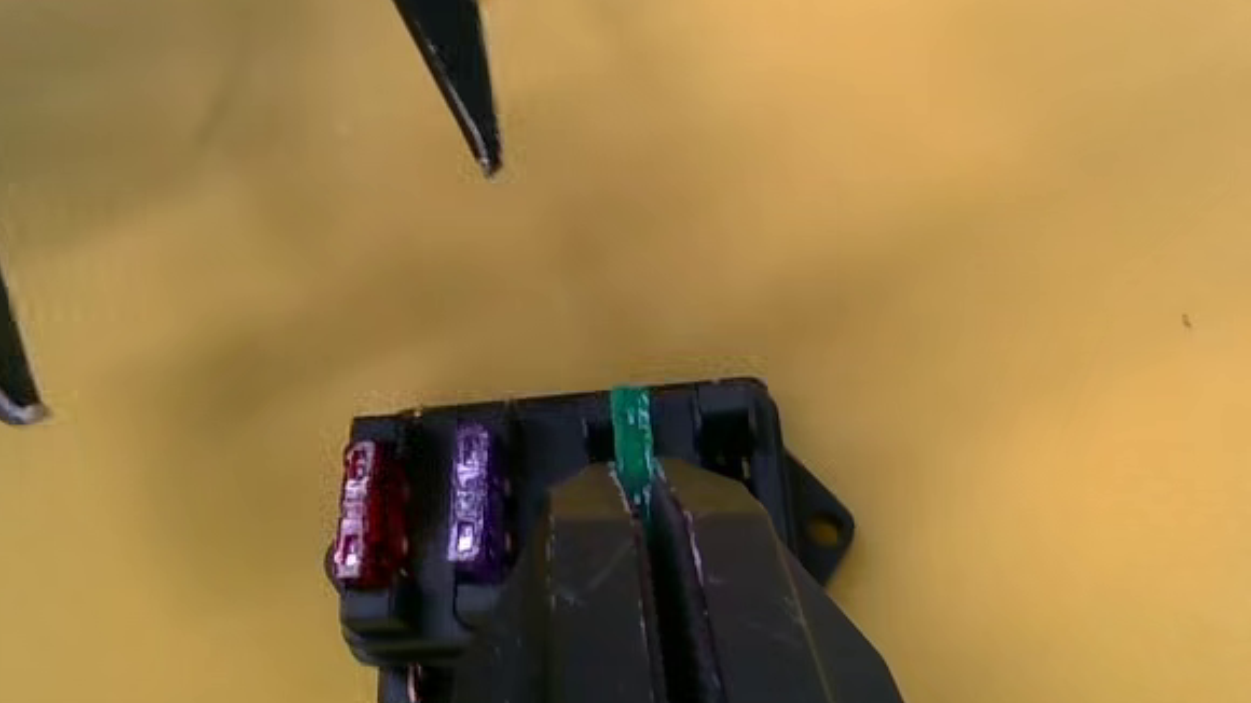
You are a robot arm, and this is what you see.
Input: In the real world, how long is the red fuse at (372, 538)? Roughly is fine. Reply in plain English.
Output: The physical length of the red fuse at (372, 538) comes to roughly 2 centimetres.
